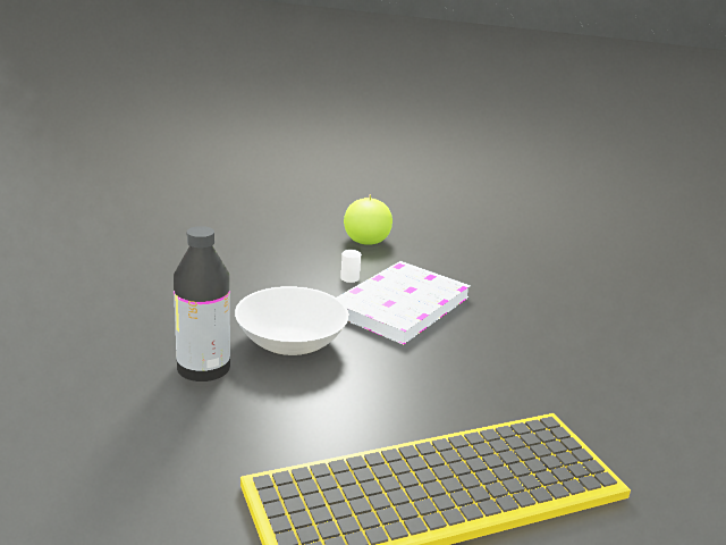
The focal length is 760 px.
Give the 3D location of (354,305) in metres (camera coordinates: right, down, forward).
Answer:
(-0.012, 0.046, 1.037)

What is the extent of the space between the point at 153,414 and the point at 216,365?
0.310 feet

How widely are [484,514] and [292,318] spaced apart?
40.9 cm

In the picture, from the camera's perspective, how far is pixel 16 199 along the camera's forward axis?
53.06 inches

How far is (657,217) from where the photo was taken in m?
1.50

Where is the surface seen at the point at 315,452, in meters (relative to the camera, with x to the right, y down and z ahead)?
(-0.049, 0.185, 0.786)

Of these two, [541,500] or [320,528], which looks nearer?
[320,528]

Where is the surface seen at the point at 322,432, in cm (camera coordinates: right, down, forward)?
(-4.3, 17.1, 81.7)

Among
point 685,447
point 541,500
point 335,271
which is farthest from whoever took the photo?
point 335,271

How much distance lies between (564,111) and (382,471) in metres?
1.76

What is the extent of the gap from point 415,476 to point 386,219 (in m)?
0.57

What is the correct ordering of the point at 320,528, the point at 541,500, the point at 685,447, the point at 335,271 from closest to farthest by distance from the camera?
1. the point at 320,528
2. the point at 541,500
3. the point at 685,447
4. the point at 335,271

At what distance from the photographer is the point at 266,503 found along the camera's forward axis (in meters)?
0.69

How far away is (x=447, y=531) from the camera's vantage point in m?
0.68

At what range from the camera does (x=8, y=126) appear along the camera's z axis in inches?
68.50

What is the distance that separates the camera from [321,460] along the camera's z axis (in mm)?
754

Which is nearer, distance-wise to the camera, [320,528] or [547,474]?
[320,528]

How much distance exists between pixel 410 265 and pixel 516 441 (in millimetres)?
423

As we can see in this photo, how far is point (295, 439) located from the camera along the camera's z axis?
80.2 centimetres

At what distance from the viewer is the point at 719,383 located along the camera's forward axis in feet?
3.17

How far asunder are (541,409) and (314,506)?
0.32m

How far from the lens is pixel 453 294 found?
1.09 metres

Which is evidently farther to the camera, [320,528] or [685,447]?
[685,447]
